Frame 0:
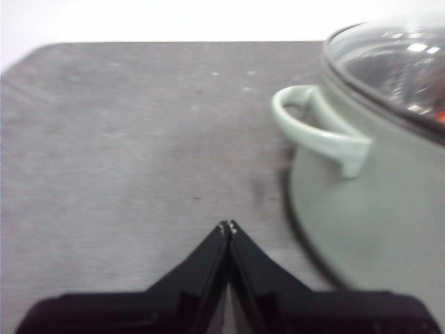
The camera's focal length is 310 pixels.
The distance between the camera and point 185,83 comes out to 0.53 meters.
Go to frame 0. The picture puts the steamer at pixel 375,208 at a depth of 0.17 meters.
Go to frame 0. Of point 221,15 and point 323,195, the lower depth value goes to point 323,195.
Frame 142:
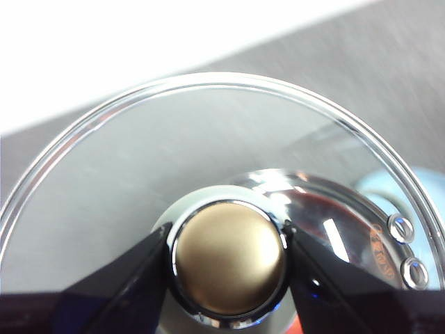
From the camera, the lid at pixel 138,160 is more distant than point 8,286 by 0.15 meters.
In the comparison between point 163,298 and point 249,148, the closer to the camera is point 163,298.
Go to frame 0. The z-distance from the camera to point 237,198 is 0.31 meters.
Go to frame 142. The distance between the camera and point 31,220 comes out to 0.54 meters.
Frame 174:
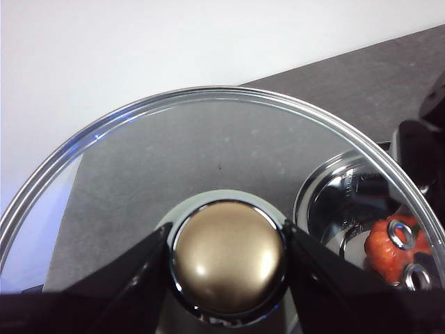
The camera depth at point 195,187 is 0.64 meters.
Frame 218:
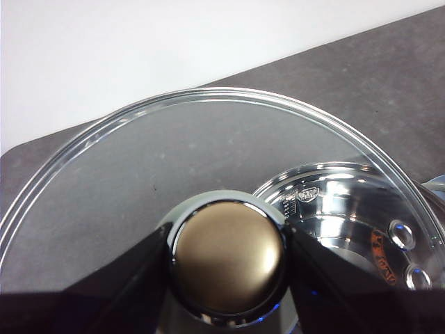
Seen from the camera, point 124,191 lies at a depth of 0.61 meters.
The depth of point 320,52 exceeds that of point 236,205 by 0.72 meters.
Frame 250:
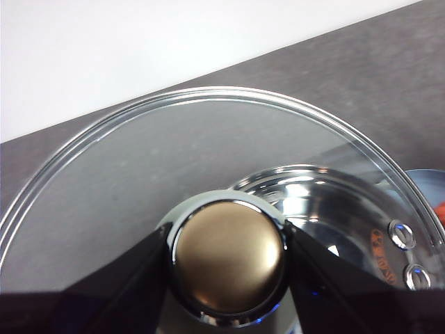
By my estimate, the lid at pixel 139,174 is 0.61 meters from the camera.
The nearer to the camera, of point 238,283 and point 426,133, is point 238,283.
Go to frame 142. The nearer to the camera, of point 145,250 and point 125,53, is point 145,250.
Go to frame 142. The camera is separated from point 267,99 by 0.69 meters.
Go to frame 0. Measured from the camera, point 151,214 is 0.29 meters away.
